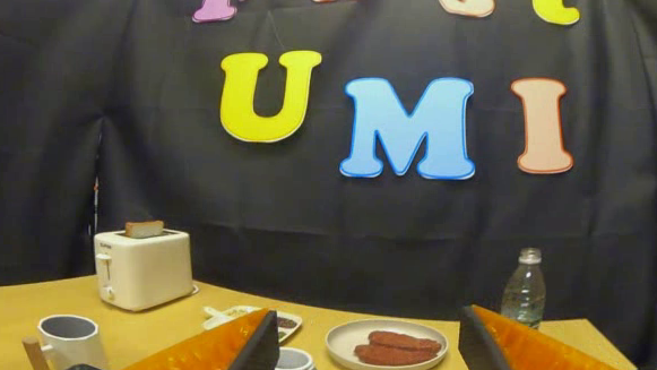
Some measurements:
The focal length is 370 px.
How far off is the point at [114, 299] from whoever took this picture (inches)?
26.6 in
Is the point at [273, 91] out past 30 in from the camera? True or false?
True
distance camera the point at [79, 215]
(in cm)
115.6 cm
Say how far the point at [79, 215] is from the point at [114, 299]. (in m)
0.684 m
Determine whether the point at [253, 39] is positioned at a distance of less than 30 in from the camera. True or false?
False
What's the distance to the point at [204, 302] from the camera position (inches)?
32.7 in
